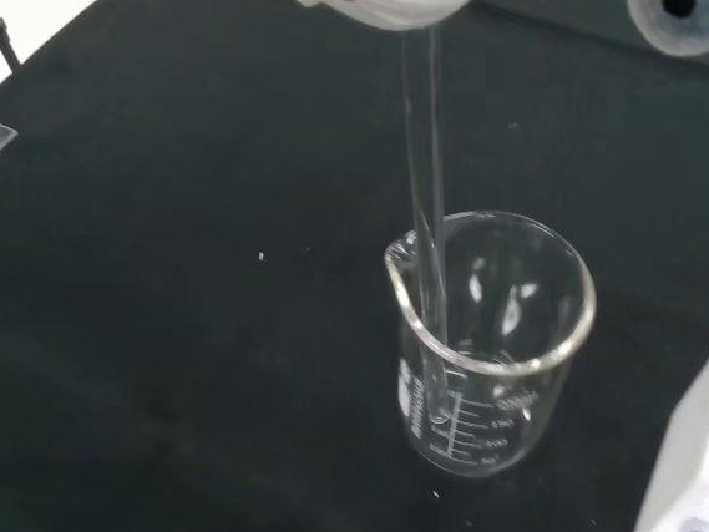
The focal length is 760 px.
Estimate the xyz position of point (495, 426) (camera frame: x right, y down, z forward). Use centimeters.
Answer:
(5.2, 5.9, 27.9)

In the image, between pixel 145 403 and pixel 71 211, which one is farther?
pixel 71 211

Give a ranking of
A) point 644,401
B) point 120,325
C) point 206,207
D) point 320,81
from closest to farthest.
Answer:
point 644,401 < point 120,325 < point 206,207 < point 320,81

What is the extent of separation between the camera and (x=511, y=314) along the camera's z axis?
1.004 feet

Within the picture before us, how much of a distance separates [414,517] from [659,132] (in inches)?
10.64

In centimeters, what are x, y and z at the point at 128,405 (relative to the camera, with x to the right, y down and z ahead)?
(-10.1, 6.3, 34.6)

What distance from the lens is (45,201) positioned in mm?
424

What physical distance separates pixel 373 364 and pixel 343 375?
1.5 centimetres

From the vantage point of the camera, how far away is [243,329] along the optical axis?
0.369 m

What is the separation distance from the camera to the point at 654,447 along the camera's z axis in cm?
32.7

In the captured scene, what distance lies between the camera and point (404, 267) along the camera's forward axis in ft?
0.906

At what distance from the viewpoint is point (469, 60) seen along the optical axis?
1.595 ft

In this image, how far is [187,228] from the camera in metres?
0.409

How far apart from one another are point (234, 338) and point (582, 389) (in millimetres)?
164

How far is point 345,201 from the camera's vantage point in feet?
1.368

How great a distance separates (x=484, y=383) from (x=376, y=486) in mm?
93

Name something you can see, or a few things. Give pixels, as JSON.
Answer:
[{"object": "small clear glass beaker", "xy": [490, 344]}, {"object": "clear glass rod", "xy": [426, 193]}]

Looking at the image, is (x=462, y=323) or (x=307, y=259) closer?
(x=462, y=323)
